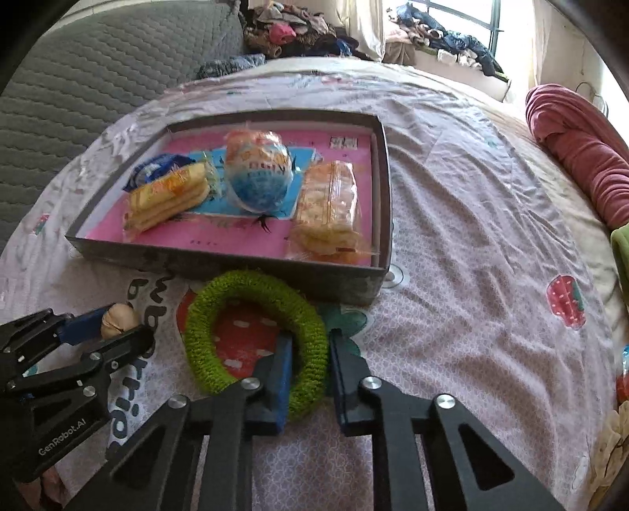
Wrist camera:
> With the spot at (216, 322) as zero, what's the depth of the spot at (212, 221) (cm)?
4.7 centimeters
> Is the spot at (294, 379) farther from the camera than the spot at (461, 415)?
yep
> How far off is the spot at (280, 202) from whoever took this picture (cm)?
17.4 centimeters
> Report the depth value at the spot at (236, 308). (in cm)
13.6 centimeters
> Could you estimate how far the spot at (419, 419) is from the camera (cm)?
6.2 centimeters
